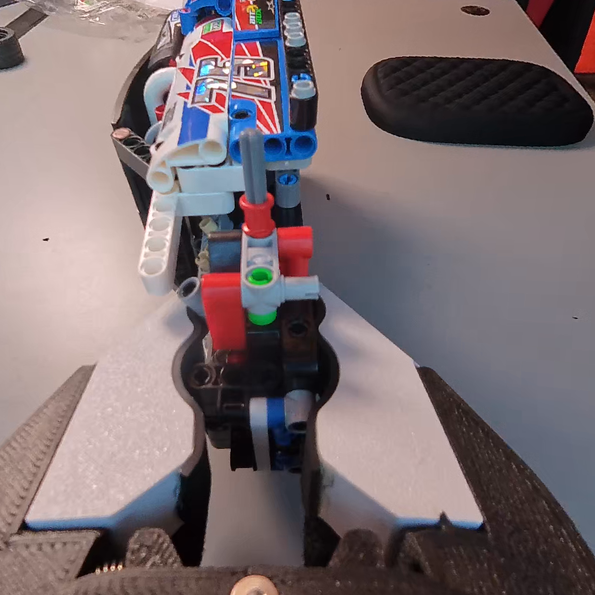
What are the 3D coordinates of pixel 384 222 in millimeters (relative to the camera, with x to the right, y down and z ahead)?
(54, -48, 280)

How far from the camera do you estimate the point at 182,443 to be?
0.235 ft

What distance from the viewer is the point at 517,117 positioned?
34.9cm

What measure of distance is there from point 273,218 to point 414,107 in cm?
27.4

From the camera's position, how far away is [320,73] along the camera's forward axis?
1.398 feet

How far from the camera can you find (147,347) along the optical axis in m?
0.096

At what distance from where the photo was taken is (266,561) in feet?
0.469

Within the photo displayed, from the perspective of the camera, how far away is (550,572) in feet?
0.192

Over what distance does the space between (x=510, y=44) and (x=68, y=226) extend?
0.518 m

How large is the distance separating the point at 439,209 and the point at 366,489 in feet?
0.848

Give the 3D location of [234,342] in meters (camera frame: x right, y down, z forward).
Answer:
(-0.016, 0.011, 0.095)

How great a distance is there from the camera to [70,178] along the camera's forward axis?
0.919ft

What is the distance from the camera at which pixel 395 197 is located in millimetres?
300

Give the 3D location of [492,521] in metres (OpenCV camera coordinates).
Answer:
(0.029, 0.035, 0.064)

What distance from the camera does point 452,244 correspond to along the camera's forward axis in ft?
0.891
